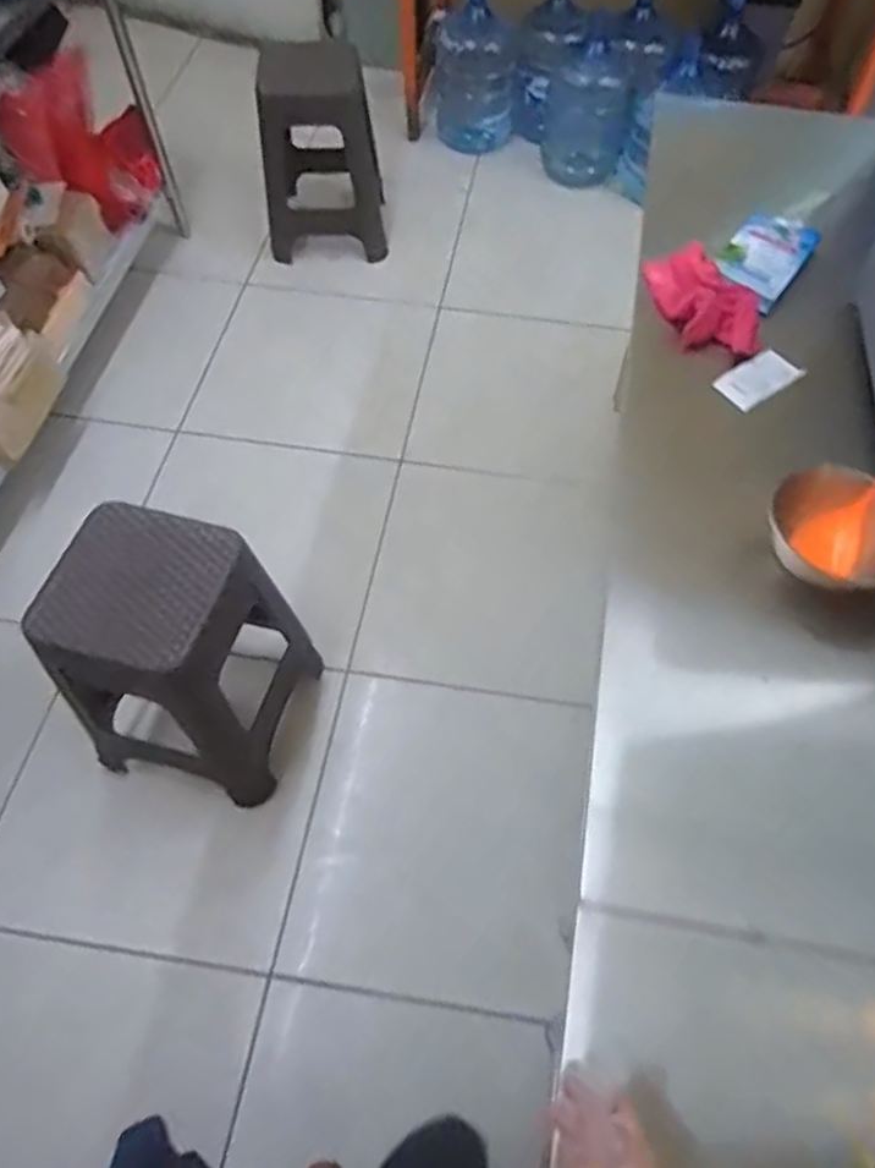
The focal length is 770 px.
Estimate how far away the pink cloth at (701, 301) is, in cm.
117.4
